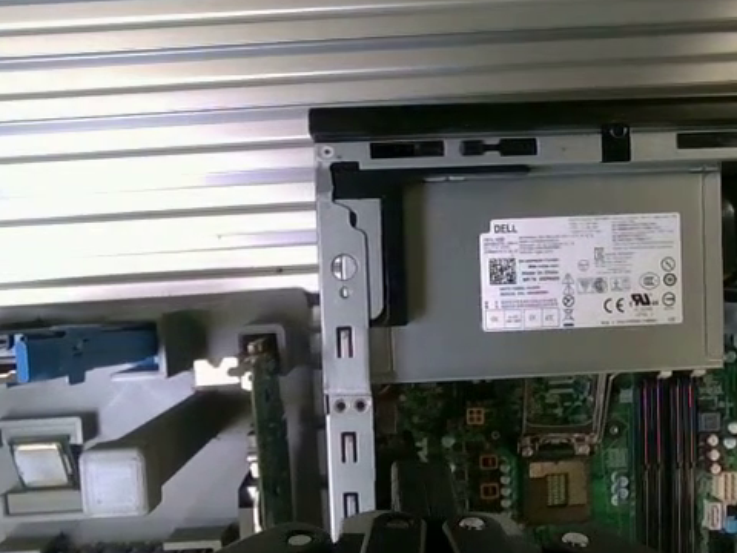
(1) From where the camera stands, is the spot at pixel 106,241 or the ram at 264,424 closer?
Solution: the ram at 264,424
(2) Give me the depth of the gray holder at 180,456. Give it in centimeters.
Solution: 30.5 centimetres
(3) Depth to the spot at pixel 685,304, please. Give it in centimeters.
Solution: 23.1 centimetres
(4) I'm wondering how far the ram at 264,424 is from the gray holder at 180,456. Give it in centimeters.
Solution: 4.5 centimetres
